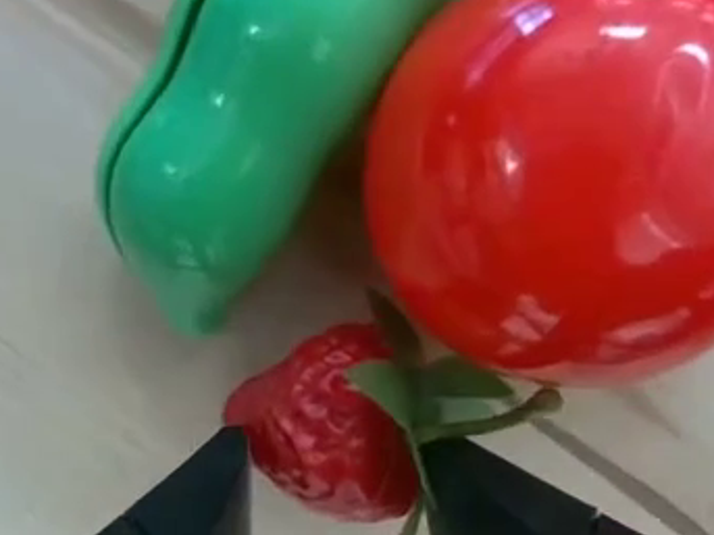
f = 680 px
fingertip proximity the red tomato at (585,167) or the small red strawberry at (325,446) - the small red strawberry
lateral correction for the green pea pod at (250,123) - left
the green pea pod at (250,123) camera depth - 0.088 m
